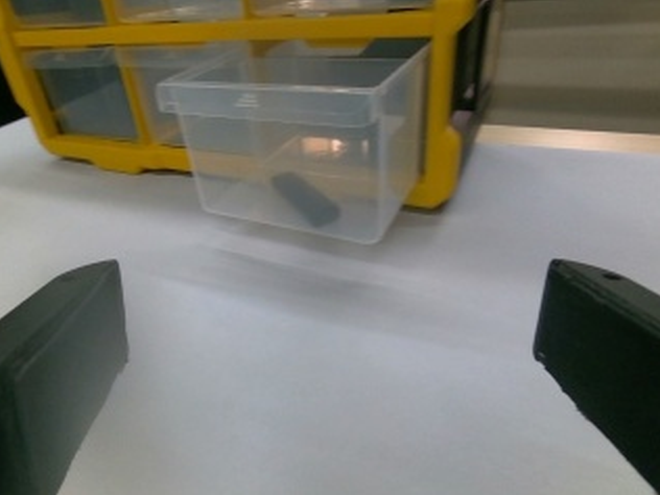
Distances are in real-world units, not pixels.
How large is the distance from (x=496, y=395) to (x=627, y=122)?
1411 millimetres

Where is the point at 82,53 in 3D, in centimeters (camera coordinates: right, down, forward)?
(-19.7, -15.5, 34.3)

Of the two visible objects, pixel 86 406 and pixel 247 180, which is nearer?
pixel 86 406

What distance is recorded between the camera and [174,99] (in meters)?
0.221

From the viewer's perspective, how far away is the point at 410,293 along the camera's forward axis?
0.772 feet

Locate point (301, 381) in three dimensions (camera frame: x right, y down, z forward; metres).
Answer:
(-0.012, 0.057, 0.192)

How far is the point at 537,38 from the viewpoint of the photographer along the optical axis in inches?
50.25

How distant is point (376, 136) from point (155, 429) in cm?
15.3

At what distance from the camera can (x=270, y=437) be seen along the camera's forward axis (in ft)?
0.560

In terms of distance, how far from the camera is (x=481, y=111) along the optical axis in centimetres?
36.2

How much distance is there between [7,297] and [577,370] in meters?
0.286

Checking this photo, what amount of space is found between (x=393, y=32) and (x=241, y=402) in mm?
204

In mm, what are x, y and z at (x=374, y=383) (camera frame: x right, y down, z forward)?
(18, 56, 189)

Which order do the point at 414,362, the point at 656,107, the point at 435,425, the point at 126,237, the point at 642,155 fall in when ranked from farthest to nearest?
the point at 656,107, the point at 642,155, the point at 126,237, the point at 414,362, the point at 435,425

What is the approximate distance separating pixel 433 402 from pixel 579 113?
1405 mm

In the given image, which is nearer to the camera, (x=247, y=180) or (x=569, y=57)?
(x=247, y=180)

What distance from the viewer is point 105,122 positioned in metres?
0.388

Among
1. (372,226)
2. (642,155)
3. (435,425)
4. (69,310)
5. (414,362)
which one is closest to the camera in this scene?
(69,310)

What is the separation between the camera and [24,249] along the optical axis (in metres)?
0.293

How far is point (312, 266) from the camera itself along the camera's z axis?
0.852 feet

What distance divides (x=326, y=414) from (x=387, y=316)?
62 millimetres

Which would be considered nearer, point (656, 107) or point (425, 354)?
point (425, 354)

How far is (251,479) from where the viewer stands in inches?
6.20
